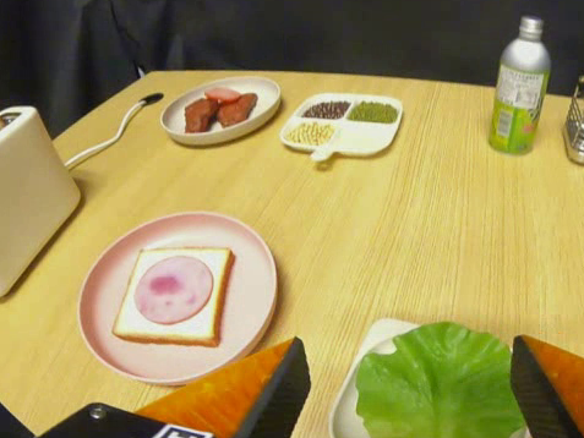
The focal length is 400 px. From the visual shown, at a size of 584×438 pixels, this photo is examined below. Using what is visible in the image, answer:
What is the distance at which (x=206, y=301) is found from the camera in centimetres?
33.6

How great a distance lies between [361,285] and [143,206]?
1.016ft

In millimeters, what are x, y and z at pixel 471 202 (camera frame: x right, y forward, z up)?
(190, 396, 19)

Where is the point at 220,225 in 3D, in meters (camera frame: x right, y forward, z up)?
(-0.073, 0.409, -0.009)

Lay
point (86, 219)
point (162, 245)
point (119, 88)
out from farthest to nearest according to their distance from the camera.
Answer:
1. point (119, 88)
2. point (86, 219)
3. point (162, 245)

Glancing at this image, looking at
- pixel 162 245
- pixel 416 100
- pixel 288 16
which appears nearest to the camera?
pixel 162 245

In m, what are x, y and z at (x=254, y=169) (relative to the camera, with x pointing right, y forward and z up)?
(-0.051, 0.517, 0.072)

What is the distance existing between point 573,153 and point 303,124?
37.1 centimetres

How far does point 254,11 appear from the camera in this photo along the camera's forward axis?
2.620 ft

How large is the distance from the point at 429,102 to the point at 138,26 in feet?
3.004

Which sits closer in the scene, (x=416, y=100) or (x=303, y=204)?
(x=303, y=204)

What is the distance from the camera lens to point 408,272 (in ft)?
1.157

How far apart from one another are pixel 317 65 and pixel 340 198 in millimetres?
516

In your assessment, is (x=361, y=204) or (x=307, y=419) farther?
(x=361, y=204)

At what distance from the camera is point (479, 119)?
1.686 ft

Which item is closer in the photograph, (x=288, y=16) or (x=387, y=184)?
(x=387, y=184)

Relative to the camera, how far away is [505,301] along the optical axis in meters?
0.302

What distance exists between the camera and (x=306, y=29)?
0.766 meters

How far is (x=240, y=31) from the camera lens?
33.86 inches

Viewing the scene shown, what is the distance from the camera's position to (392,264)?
0.363 meters

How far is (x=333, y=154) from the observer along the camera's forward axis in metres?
0.507

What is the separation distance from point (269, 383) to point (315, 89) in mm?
644

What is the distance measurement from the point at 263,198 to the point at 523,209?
0.292 metres
